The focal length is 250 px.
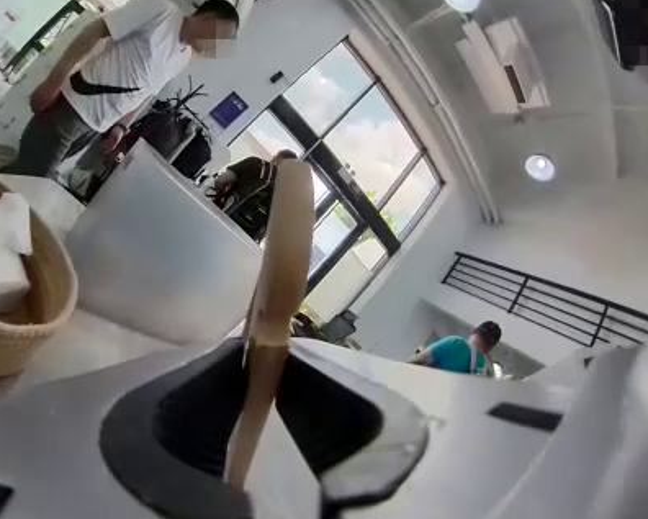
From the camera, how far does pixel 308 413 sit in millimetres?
89

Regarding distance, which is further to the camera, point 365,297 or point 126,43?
point 365,297

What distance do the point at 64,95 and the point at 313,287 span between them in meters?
4.12

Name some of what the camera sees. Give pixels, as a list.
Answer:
- wooden strip (269, 292)

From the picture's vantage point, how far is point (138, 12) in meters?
0.48

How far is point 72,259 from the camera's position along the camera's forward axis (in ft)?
0.71

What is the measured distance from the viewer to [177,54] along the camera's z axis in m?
0.77

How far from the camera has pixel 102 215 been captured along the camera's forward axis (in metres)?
0.22

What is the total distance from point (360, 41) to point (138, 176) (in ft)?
15.62

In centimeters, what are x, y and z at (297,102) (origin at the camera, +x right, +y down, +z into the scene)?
(-30.5, -233.8, 324.2)

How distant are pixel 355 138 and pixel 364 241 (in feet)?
5.99

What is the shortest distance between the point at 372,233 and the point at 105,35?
14.838 ft

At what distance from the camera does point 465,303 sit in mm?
4871

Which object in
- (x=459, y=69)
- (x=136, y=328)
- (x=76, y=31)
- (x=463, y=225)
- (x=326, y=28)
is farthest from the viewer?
(x=463, y=225)

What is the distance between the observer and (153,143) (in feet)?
5.68

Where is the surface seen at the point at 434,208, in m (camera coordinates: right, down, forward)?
(2.289, -0.970, 5.046)

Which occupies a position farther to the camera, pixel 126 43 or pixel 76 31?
pixel 76 31

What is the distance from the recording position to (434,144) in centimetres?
452.8
